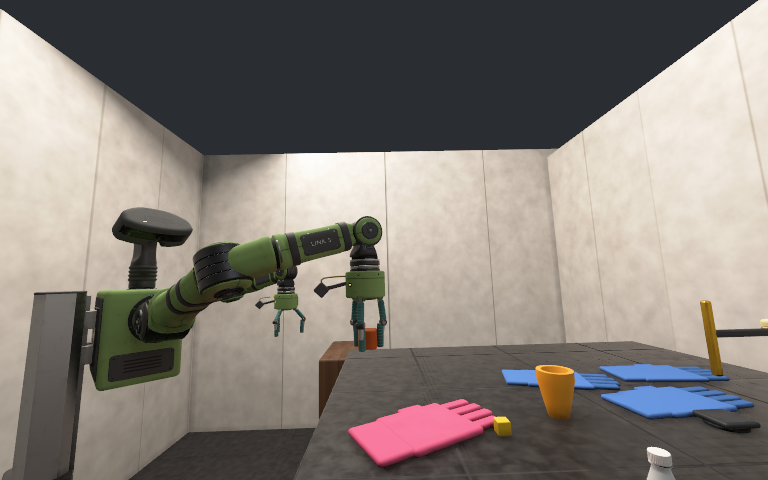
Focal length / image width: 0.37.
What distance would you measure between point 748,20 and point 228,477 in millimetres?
3859

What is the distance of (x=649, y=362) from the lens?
1538 mm

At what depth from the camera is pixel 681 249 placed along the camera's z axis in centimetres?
175.9

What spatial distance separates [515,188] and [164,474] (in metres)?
3.71

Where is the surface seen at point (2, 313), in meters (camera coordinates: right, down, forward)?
(-1.758, 0.339, 1.410)

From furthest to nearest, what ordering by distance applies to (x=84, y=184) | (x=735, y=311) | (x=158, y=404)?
(x=158, y=404) → (x=84, y=184) → (x=735, y=311)

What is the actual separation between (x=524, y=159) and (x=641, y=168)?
1.21m

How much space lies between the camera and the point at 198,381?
2797mm

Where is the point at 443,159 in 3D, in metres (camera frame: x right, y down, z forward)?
(0.607, -0.822, 3.124)

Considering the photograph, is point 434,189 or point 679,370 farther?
point 434,189

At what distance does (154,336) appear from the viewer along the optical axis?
0.68 meters

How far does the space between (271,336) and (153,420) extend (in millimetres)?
998

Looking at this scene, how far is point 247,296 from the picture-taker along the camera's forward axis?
290.7 centimetres

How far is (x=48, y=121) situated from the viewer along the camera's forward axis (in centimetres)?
162.9

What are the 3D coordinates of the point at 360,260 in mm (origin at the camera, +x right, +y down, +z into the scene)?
(-48, 42, 624)

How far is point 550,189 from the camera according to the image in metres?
3.07

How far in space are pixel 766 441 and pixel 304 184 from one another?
308.6cm

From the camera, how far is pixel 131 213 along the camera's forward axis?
805 millimetres

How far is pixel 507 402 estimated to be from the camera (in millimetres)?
1089

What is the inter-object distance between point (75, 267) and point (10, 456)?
91.3 centimetres

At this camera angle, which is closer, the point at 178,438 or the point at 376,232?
the point at 376,232

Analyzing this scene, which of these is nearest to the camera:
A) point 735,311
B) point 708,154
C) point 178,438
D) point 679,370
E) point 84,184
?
point 679,370
